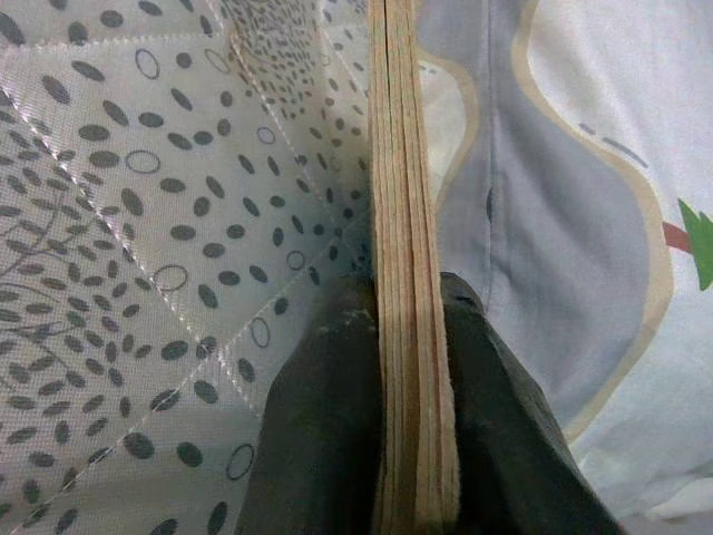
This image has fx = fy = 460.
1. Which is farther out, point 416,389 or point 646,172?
From the camera's viewpoint, the farther of point 416,389 and point 646,172 is point 646,172.
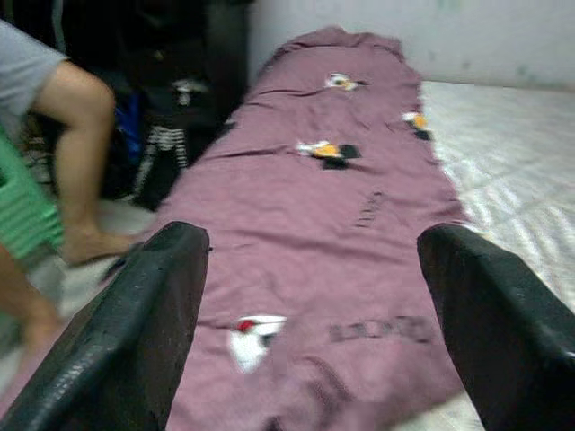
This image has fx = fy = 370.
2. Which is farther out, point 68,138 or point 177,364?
From the camera's viewpoint, the farther of point 68,138 and point 177,364 is point 68,138.
